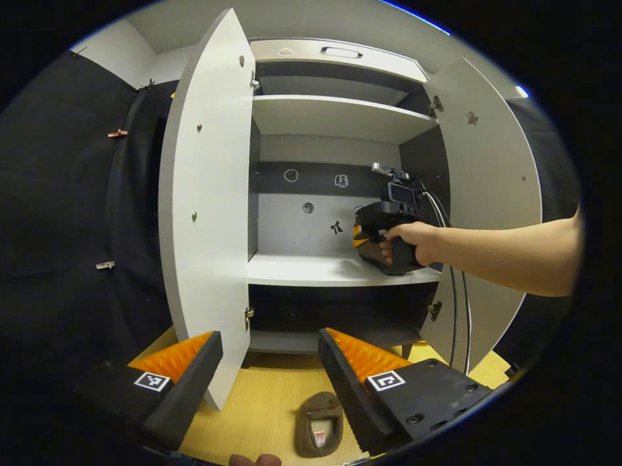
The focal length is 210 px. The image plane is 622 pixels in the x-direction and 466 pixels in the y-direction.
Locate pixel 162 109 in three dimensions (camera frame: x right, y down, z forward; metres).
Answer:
(-0.723, -0.760, 0.683)

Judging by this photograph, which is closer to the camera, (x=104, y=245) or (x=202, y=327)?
(x=202, y=327)

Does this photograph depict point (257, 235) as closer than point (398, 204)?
No

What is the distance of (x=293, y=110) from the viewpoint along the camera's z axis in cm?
44.8

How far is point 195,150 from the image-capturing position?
0.157 meters

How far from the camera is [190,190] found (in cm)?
15.6

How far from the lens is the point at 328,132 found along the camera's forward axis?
60.4 cm

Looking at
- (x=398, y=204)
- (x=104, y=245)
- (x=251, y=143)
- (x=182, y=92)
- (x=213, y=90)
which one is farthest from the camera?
(x=104, y=245)

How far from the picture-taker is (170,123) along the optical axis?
0.118 m

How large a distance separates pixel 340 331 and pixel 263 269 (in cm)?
28.5

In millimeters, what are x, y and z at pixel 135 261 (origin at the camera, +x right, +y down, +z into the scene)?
(-831, 158, 719)

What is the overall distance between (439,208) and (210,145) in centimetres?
53.2

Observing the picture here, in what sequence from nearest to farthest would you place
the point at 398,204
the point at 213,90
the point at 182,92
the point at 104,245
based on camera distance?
the point at 182,92 < the point at 213,90 < the point at 398,204 < the point at 104,245

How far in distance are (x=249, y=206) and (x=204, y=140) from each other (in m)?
0.314

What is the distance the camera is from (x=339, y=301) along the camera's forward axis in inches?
27.01

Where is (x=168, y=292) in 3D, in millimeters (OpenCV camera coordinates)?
(-115, 57, 134)

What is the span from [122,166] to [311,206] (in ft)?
3.063

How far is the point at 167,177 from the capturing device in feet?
0.409

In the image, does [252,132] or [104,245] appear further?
[104,245]

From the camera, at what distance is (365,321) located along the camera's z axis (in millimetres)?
546

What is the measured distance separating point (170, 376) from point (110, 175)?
3.600 feet

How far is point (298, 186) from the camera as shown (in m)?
0.654

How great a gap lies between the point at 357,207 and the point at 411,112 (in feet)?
1.292
